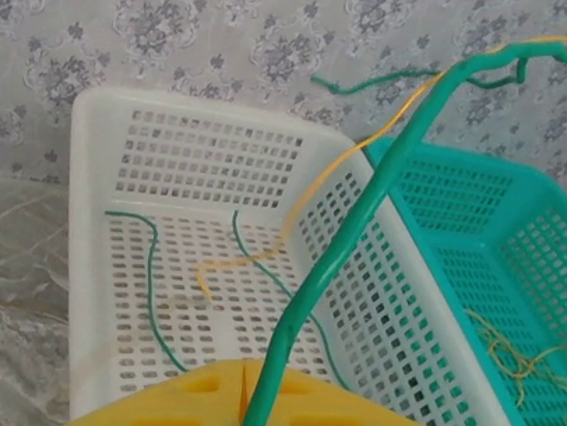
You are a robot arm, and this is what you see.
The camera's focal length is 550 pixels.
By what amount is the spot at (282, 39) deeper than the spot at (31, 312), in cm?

Around 6.8 cm.

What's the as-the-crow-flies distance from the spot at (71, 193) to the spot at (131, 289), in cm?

Around 11.6 cm.

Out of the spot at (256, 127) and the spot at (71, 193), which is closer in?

The spot at (71, 193).

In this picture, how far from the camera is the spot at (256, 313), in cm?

Around 46.3 cm.

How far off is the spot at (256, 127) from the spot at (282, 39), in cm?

Around 8.2 cm.

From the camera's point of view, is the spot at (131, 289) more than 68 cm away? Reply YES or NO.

NO.

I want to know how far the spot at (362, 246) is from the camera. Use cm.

Around 47.6 cm.

